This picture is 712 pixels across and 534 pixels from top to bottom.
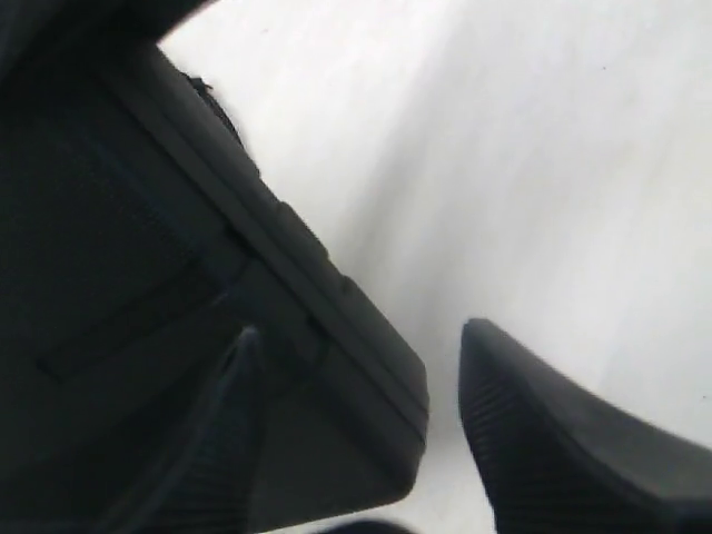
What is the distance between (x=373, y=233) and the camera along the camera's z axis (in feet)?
0.98

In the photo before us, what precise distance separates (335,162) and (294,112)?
0.05 metres

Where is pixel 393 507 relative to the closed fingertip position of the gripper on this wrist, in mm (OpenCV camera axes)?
(17, 92, 138)

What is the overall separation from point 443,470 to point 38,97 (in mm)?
222

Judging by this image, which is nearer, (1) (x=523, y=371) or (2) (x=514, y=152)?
(1) (x=523, y=371)

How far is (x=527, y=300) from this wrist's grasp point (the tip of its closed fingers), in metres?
0.16

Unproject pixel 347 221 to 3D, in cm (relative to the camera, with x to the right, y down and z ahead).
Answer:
(-0.4, -1.1, 30.9)

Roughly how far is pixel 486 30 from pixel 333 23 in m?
0.10

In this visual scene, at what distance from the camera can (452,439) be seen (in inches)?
9.99

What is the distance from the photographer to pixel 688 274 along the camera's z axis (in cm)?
23.0

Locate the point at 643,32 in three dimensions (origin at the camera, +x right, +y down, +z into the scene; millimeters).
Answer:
(138, -100, 264)

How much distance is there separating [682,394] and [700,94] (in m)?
0.13

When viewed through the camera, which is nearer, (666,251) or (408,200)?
(666,251)

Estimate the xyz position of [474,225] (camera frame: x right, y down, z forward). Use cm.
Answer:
(6.1, -0.9, 27.6)

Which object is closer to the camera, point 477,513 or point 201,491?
point 201,491

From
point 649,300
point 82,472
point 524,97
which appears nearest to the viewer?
point 82,472

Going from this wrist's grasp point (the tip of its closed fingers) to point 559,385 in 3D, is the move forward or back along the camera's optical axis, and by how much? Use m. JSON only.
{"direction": "back", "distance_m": 0.034}

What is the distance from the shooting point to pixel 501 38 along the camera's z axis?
29.6 cm

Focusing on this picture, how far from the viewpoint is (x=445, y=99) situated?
0.30 m

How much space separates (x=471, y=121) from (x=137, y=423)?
0.818ft

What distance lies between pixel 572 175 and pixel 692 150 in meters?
0.05

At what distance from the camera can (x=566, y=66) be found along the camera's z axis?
277mm

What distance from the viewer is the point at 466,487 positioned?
24.6cm

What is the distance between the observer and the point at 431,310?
10.79 inches

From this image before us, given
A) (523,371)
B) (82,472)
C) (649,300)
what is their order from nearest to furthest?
(82,472) → (523,371) → (649,300)

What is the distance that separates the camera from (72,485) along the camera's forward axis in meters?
0.06

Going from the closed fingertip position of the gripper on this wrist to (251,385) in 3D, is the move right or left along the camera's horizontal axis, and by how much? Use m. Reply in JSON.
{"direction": "left", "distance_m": 0.023}
